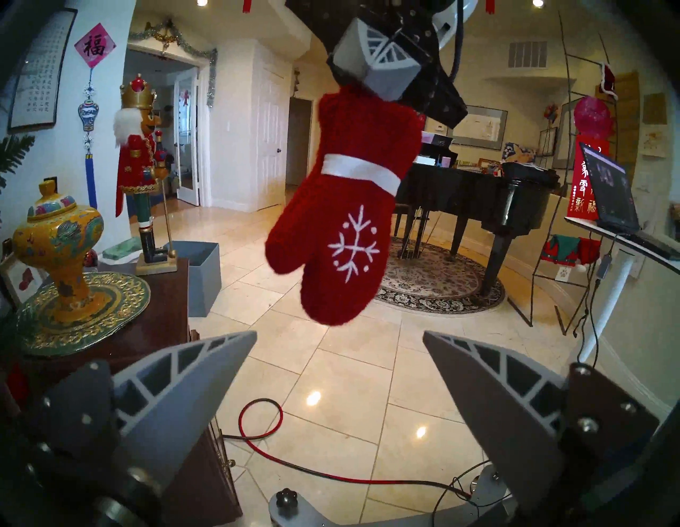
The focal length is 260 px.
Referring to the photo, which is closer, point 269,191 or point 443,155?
point 443,155

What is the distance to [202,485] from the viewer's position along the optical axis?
464mm

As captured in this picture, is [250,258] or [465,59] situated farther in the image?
[465,59]

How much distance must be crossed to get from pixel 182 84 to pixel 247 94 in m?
1.137

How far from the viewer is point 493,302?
79.84 inches

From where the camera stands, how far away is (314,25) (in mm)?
152

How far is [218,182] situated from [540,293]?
13.760 ft

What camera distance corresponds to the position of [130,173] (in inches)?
16.03

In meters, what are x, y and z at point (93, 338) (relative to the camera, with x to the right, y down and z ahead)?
(-0.337, 0.101, 0.293)

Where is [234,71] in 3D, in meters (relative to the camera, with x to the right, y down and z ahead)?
(-1.330, -2.460, 2.927)

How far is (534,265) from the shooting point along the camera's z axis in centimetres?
264.2

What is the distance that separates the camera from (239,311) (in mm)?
1528

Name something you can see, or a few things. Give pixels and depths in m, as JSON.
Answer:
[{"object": "nutcracker", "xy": [141, 165], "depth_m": 0.405}]

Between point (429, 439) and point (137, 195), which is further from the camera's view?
point (429, 439)

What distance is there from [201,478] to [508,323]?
6.580 ft

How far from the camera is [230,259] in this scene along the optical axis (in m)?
2.168

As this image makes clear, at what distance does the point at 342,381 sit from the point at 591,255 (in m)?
1.846

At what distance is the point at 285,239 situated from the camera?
0.135 metres
